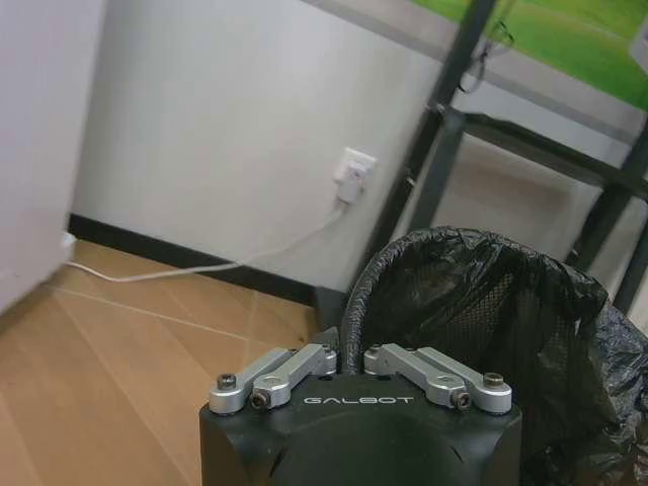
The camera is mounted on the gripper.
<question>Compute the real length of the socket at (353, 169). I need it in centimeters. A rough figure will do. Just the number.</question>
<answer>13</answer>
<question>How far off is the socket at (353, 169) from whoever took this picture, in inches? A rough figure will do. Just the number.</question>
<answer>38</answer>
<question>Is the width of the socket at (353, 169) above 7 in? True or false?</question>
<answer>false</answer>
